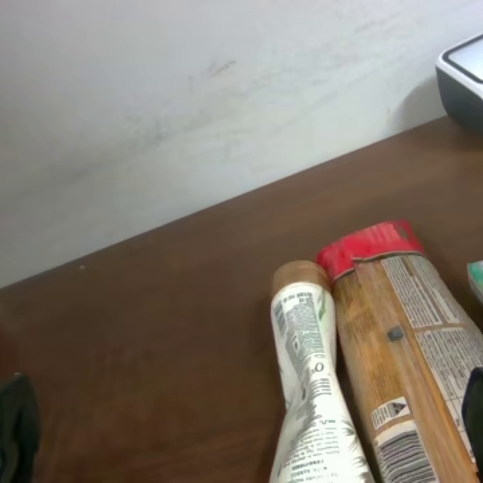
Question: Check the distance from my fingertips to the cream tube at (x=319, y=450).
[A] 14.8 centimeters [B] 31.8 centimeters
Answer: A

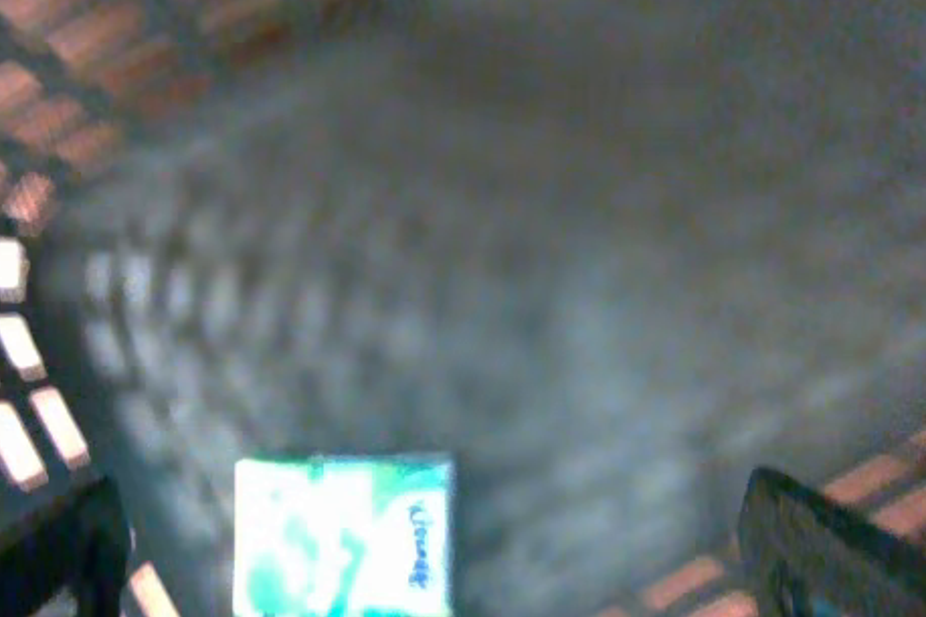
Question: Check the distance from my fingertips to the teal packet at (x=344, y=543).
[A] 9.0 centimeters [B] 3.9 centimeters [C] 5.9 centimeters [D] 13.6 centimeters
Answer: D

